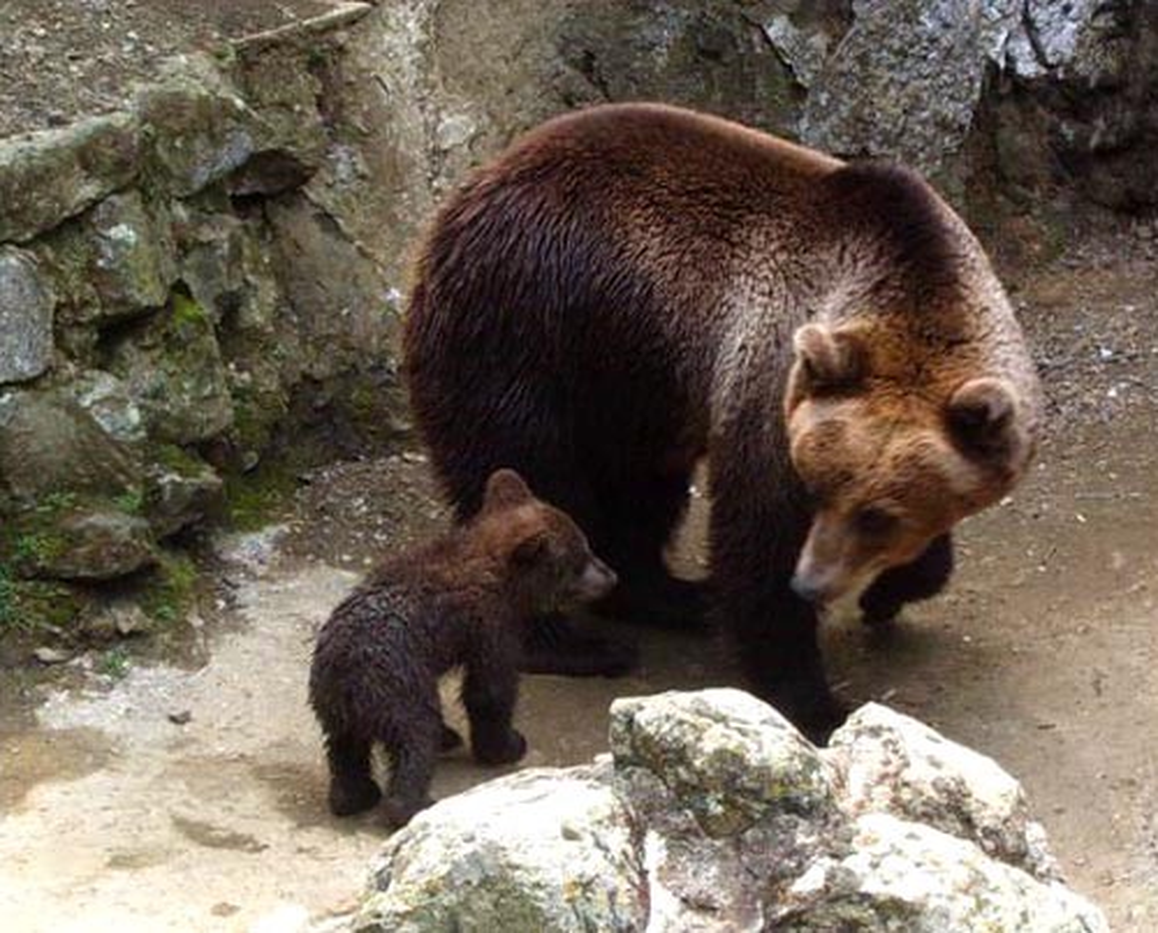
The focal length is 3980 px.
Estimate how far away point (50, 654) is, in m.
13.85
